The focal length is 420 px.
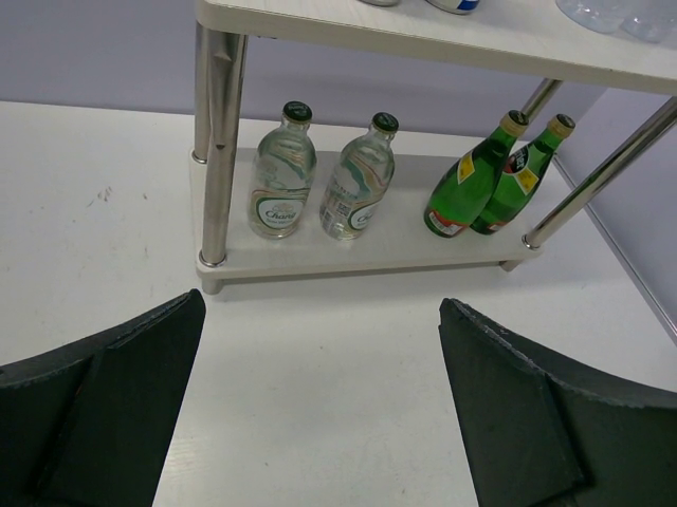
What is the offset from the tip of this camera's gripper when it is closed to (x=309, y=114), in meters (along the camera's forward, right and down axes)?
(0.231, -0.019, -0.148)

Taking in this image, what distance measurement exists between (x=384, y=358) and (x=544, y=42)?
0.370 meters

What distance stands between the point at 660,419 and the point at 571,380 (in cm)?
2.9

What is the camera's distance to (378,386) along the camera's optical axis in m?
0.495

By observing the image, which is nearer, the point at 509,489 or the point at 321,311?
the point at 509,489

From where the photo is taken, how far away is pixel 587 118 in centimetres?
89.2

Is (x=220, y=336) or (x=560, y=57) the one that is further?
(x=220, y=336)

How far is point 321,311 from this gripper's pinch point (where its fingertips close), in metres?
0.386

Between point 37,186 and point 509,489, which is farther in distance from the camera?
point 37,186

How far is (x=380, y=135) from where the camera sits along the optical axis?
1.343 feet

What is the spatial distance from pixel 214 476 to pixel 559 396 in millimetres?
410

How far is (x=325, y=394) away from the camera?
0.473 meters

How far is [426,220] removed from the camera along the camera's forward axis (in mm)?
573

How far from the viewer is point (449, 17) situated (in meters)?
0.303

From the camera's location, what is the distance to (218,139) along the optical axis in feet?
1.034

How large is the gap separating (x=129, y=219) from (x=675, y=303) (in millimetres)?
924

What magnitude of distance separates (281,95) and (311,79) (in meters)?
0.055

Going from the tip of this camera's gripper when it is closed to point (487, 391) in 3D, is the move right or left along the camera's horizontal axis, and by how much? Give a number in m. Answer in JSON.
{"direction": "right", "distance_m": 0.044}

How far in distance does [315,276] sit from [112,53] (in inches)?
16.42

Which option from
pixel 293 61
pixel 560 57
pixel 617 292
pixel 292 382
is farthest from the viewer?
pixel 617 292

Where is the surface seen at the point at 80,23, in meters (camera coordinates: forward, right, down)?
(0.527, -0.329, -0.300)

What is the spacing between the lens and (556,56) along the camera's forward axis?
0.318 meters

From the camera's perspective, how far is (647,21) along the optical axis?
0.390 m

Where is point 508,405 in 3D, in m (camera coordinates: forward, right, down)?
(0.091, 0.038, 0.033)

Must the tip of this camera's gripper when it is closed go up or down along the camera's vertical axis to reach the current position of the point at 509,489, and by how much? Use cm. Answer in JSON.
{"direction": "down", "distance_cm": 3.4}

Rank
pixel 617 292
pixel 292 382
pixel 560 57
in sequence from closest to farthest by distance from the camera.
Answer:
pixel 560 57
pixel 292 382
pixel 617 292

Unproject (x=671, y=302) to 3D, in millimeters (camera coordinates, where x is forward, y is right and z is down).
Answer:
(758, 619, 86)
